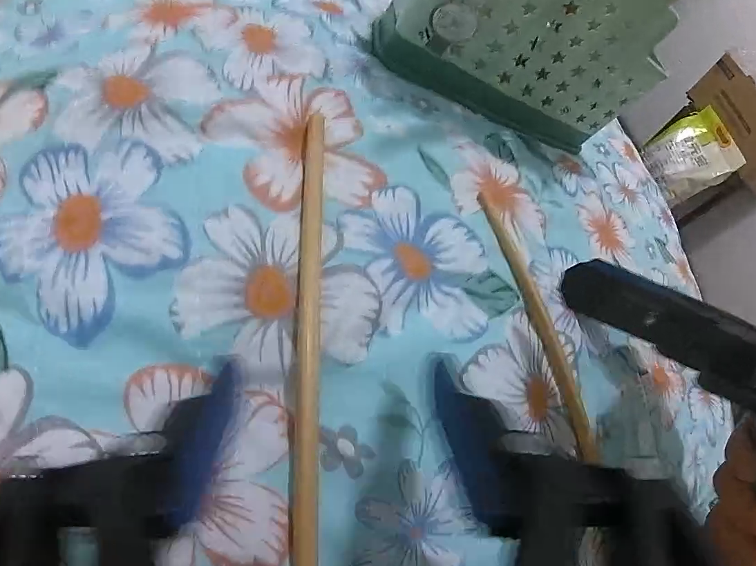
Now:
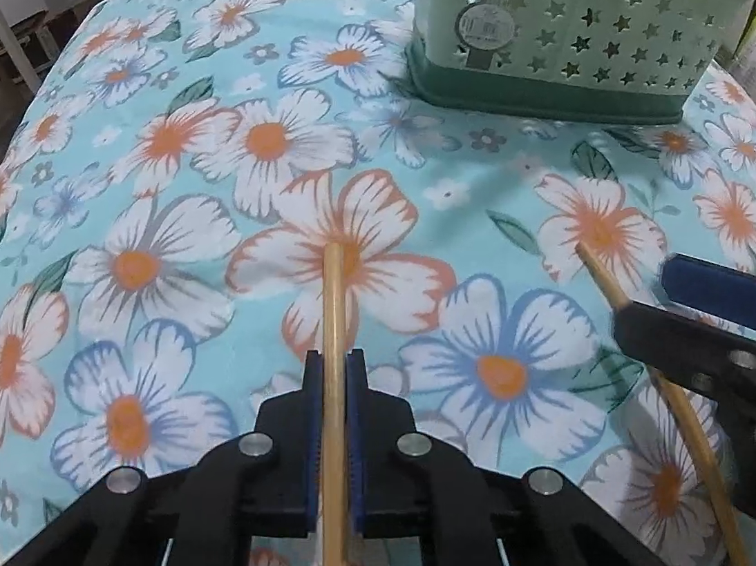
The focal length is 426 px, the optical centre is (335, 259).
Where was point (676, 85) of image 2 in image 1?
[583, 122]
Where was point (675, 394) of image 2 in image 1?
[546, 326]
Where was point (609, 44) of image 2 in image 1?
[542, 69]
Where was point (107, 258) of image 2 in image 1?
[98, 76]
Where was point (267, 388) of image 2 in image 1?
[222, 214]
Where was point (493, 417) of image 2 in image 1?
[403, 289]
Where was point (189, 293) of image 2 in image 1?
[166, 125]
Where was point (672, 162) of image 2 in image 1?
[563, 174]
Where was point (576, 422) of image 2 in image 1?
[465, 316]
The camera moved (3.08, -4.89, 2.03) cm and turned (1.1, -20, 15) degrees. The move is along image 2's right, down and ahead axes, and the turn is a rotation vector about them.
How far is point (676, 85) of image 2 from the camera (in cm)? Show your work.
Match in image 1: (583, 122)
Lens distortion: too large to triangulate
Estimated depth ≈ 16.9 cm
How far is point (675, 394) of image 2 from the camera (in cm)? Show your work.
Match in image 1: (546, 326)
Lens distortion: too large to triangulate
Estimated depth ≈ 11.1 cm
